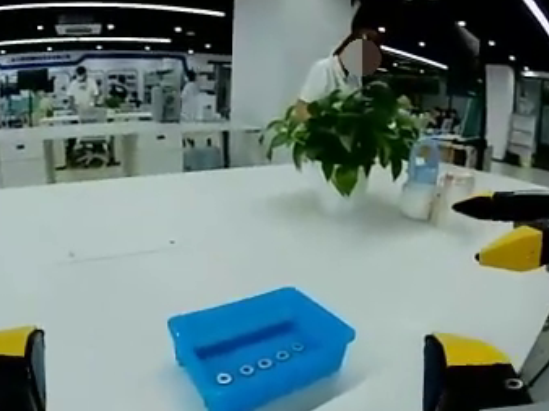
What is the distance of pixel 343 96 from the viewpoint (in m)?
0.826

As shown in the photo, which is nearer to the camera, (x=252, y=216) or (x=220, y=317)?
(x=220, y=317)

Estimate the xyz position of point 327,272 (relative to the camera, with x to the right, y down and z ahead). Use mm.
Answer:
(92, 115, 579)

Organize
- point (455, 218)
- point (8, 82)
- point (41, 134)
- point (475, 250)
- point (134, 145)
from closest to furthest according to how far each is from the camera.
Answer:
point (475, 250), point (455, 218), point (41, 134), point (134, 145), point (8, 82)

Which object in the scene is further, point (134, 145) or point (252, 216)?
point (134, 145)

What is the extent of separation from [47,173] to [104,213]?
2053mm

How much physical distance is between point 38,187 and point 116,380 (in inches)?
34.70

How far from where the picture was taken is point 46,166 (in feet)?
7.303

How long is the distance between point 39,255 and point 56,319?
21.3 centimetres

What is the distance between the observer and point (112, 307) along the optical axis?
42.3 centimetres

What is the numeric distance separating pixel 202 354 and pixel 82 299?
208 mm

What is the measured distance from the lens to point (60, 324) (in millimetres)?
364

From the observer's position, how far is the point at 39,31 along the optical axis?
4.168 metres

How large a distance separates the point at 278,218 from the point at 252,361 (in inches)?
19.03

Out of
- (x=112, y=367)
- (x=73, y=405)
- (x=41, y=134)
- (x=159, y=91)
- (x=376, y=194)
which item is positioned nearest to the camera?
(x=73, y=405)

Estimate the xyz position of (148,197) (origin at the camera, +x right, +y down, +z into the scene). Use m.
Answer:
(-0.347, -0.018, 0.904)

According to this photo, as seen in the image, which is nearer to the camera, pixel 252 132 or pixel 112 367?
pixel 112 367

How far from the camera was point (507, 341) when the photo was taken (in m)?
0.365

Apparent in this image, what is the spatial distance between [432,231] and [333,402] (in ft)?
1.858

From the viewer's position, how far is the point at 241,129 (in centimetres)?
319.5

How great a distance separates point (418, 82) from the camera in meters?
4.852

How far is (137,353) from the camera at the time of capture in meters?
0.349

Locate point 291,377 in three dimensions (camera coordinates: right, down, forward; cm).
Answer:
(2.0, 16.7, 30.3)
